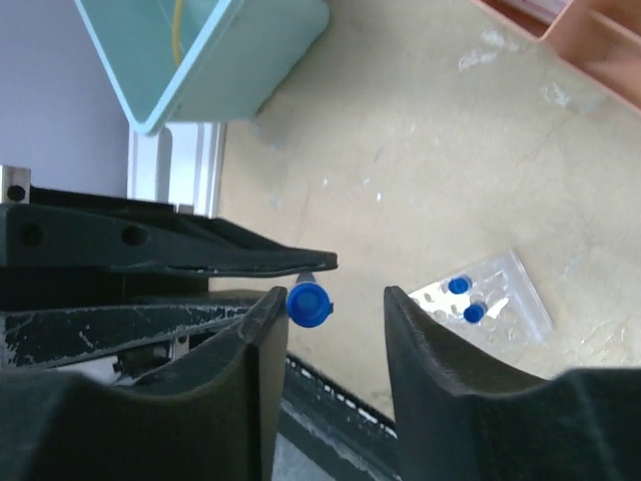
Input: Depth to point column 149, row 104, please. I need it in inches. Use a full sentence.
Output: From the viewpoint of this photo, point column 149, row 104 is 18.3 inches away.
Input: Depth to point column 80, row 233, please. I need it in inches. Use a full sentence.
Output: From the viewpoint of this photo, point column 80, row 233 is 6.4 inches away.
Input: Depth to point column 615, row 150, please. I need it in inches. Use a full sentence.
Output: From the viewpoint of this photo, point column 615, row 150 is 12.2 inches away.
